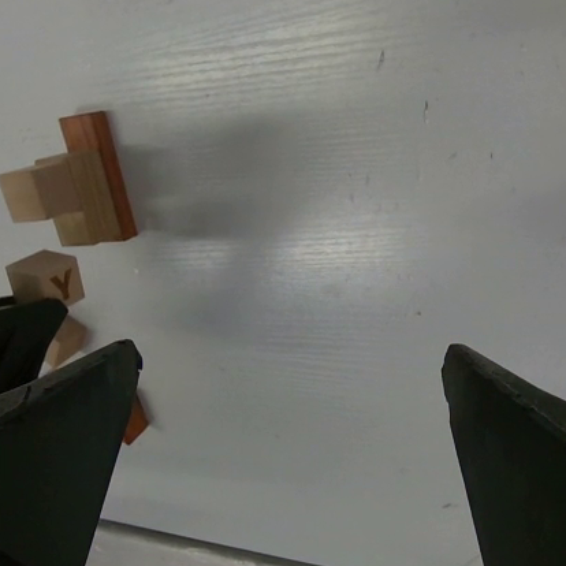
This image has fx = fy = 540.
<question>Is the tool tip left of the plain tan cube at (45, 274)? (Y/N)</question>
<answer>N</answer>
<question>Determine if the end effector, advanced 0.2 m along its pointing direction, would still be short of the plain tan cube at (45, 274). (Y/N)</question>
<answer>N</answer>
